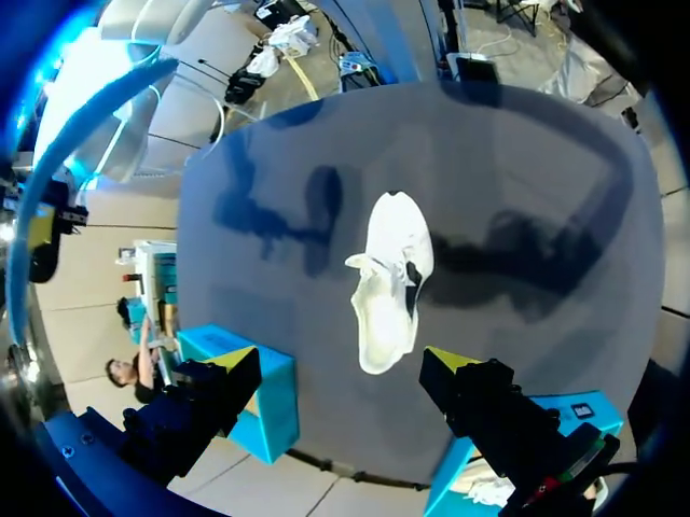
[request] The spot at (405, 422) or the spot at (450, 113): which one is farther away from the camera?
[reply] spot at (405, 422)
[request] how much deeper in the frame is the spot at (271, 77) than the spot at (447, 284)
(Unit: cm) Number only.
[reply] 121.5
[request] How far is the spot at (273, 183) beyond the spot at (425, 176) as seen from the camera, in cm? Number only.
[reply] 15.1
[request] Please compute the straight-line distance between the spot at (447, 284) and the spot at (450, 113). (Unit: cm) Number only.
[reply] 33.3
